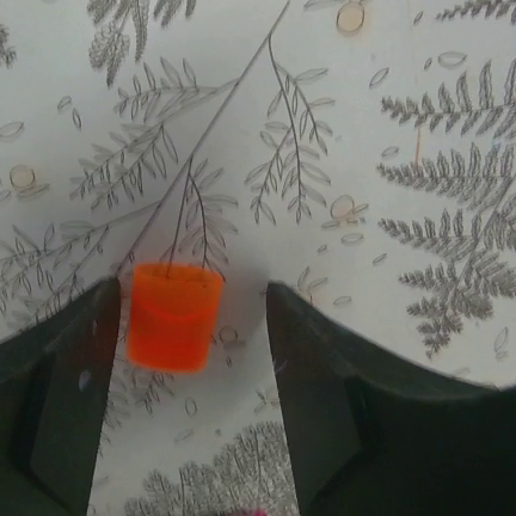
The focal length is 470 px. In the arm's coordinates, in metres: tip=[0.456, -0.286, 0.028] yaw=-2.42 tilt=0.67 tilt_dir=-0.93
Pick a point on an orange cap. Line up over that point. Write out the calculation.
Orange cap: pixel (174, 298)
Going straight down, the gripper lands at: (191, 290)
Error right in the image ≈ -0.006 m
Error up in the image ≈ 0.001 m
Image right, in the arm's axes = (cos(yaw), sin(yaw)) = (cos(-2.42), sin(-2.42)) = (-0.751, -0.661)
Image up, in the arm's axes = (-sin(yaw), cos(yaw)) = (0.661, -0.751)
Move = error right × image right + error up × image up = -0.006 × (-0.751, -0.661) + 0.001 × (0.661, -0.751) = (0.005, 0.003) m
New position = tip + move = (0.456, -0.286) + (0.005, 0.003) = (0.461, -0.283) m
Distance to move = √(0.005² + 0.003²) = 0.006 m
Lined up before the move (within 0.02 m)? 0.006 < 0.02, so yes
